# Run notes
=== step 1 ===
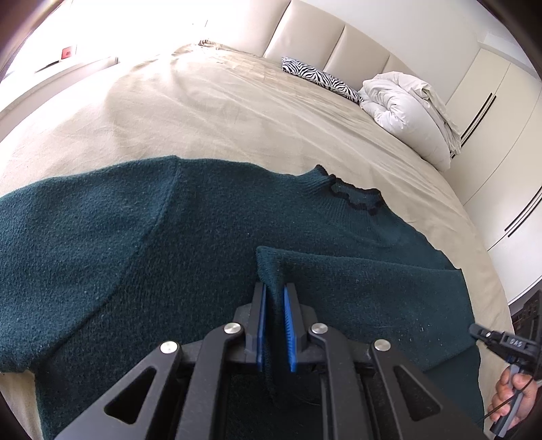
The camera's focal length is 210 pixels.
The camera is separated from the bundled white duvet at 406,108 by 0.738 m.
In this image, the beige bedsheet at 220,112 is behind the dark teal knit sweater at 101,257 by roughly 0.160 m.
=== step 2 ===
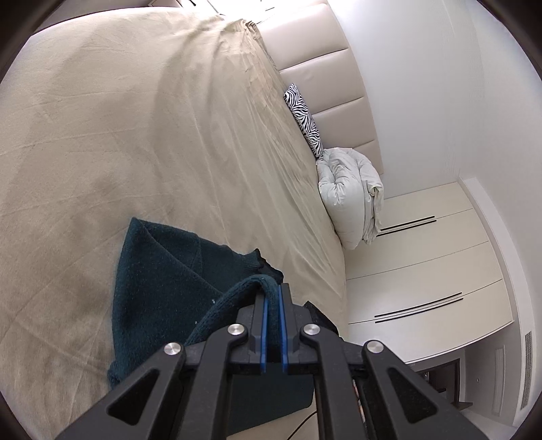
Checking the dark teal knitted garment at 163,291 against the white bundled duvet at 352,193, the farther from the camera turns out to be the white bundled duvet.
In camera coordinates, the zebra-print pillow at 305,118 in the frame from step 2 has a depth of 1.276 m.
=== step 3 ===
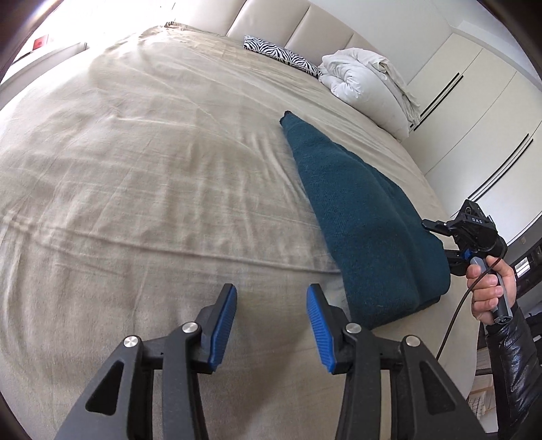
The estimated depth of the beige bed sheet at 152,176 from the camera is 0.139 m.
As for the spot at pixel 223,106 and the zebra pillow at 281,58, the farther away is the zebra pillow at 281,58.
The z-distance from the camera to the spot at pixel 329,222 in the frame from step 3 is 0.187 m.
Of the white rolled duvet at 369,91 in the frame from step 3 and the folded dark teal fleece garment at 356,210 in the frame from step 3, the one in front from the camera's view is the folded dark teal fleece garment.
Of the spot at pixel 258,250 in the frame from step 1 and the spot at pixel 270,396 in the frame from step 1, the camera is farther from the spot at pixel 258,250 in the frame from step 1.
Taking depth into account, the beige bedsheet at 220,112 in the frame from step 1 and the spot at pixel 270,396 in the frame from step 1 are 0.314 m apart.
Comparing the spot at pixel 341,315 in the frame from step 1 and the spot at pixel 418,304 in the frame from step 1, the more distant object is the spot at pixel 418,304 in the frame from step 1.
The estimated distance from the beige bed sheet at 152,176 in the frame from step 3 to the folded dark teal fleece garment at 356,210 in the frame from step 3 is 0.179 m.
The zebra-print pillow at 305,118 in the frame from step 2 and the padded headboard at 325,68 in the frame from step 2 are 0.492 m apart.
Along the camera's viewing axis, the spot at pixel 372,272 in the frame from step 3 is 0.159 m out.
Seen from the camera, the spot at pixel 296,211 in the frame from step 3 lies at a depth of 0.198 m.
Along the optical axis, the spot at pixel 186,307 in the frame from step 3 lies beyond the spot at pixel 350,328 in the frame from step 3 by 0.030 m.
